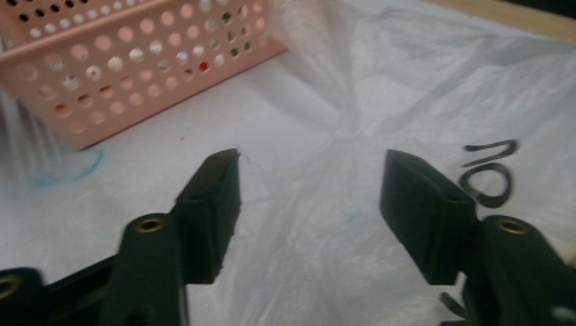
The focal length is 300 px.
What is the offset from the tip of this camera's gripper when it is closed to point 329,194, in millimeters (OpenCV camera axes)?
(17, 13, 68)

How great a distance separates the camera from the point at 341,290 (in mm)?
144

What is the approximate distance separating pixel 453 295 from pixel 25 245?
0.788ft

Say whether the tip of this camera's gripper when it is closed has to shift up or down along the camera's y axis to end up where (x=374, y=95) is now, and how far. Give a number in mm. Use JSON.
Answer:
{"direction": "up", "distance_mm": 60}

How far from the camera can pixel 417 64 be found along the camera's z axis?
25.9cm

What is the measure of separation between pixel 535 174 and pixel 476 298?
152 millimetres

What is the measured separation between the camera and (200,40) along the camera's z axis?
0.748 feet

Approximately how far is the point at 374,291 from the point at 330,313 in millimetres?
24

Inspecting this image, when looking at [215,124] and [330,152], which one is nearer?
[330,152]

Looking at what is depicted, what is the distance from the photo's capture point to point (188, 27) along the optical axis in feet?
0.709

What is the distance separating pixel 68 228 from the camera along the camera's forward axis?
18.3cm

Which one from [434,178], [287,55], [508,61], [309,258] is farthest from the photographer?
[287,55]

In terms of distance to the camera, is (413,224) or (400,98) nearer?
(413,224)

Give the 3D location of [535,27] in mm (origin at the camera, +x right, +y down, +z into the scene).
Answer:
(261, -142, 309)

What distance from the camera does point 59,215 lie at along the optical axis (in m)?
0.190

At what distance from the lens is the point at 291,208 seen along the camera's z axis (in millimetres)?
177

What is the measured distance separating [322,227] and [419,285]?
56 millimetres

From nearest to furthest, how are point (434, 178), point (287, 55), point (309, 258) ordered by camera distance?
point (434, 178) → point (309, 258) → point (287, 55)

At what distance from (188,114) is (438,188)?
21.2cm

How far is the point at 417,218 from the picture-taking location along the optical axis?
8.2 cm

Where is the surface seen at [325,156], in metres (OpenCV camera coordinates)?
(0.026, -0.004, 0.200)

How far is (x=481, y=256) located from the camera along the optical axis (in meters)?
0.064

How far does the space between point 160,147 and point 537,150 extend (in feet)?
0.830

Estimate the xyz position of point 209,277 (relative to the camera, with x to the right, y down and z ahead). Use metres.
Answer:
(-0.020, 0.030, 0.076)

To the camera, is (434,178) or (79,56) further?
(79,56)

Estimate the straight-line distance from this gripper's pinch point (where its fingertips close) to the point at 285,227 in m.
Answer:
0.066

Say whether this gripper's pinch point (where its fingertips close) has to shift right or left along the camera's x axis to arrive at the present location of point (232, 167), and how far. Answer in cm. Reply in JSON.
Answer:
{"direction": "left", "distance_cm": 2.6}
